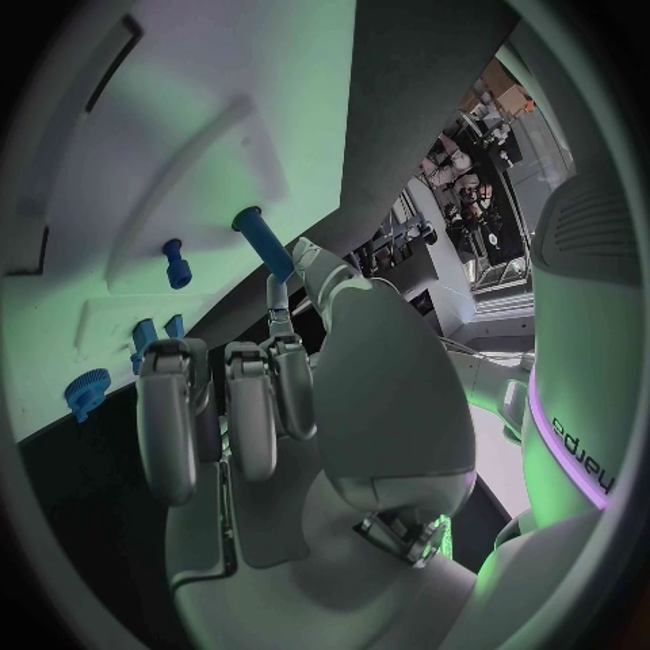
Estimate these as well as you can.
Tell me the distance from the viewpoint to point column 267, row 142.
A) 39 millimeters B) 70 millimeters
B
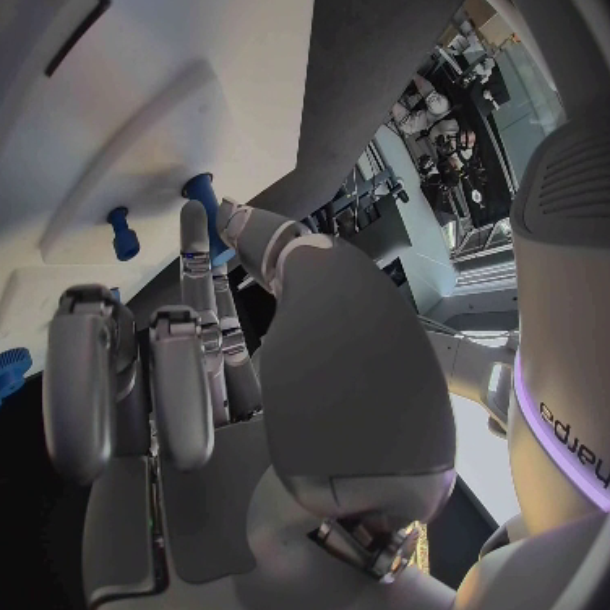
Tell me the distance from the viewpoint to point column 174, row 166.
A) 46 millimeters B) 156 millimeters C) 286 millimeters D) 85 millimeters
D
